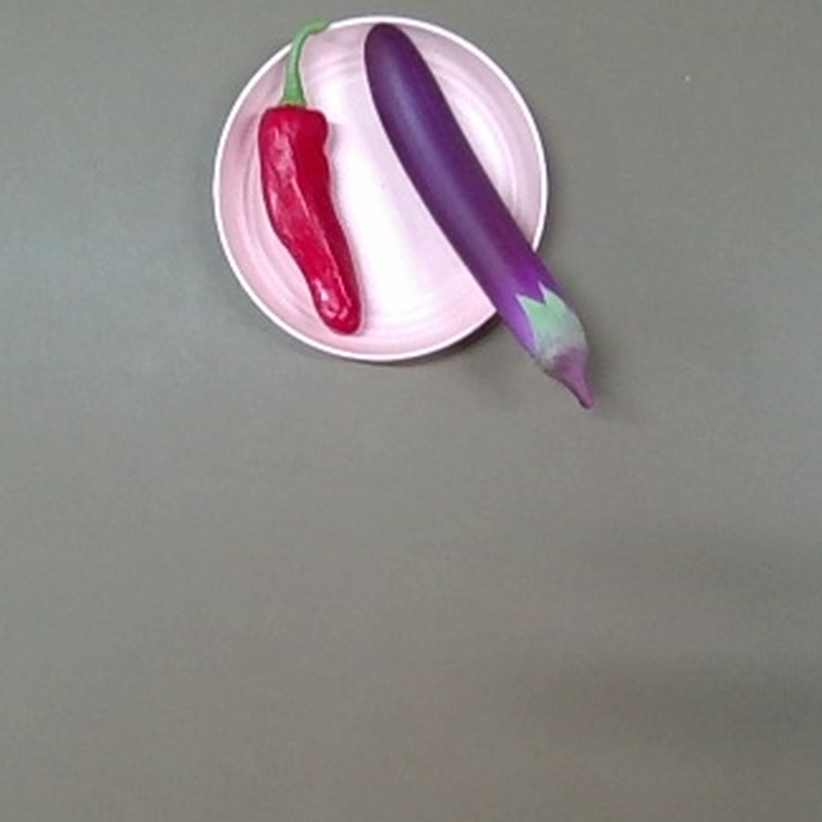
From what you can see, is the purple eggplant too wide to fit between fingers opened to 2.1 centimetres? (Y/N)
Y.

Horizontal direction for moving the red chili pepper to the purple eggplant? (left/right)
Right.

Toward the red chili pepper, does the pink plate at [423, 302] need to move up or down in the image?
Up.

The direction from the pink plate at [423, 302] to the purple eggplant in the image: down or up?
Up.

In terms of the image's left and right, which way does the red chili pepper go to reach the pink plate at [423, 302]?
Right.

